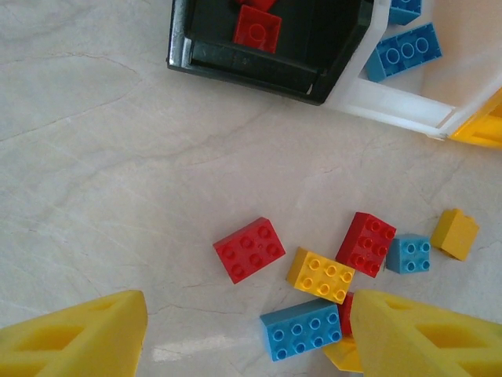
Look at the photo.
Q: Width of the yellow brick at column 314, row 274 please. Report lengths in cm.
A: Around 3.1 cm, I'd say.
Q: From the image, estimate how long the blue brick at column 307, row 326 really is. Report lengths in cm.
A: 6.3 cm end to end.
Q: The yellow brick at column 314, row 274 to the blue brick at column 307, row 326, how far? Report lengths in cm.
A: They're about 4.2 cm apart.
Q: Longest visible extent of the yellow brick at column 314, row 274? Report lengths in cm.
A: I'd put the yellow brick at column 314, row 274 at 5.1 cm.
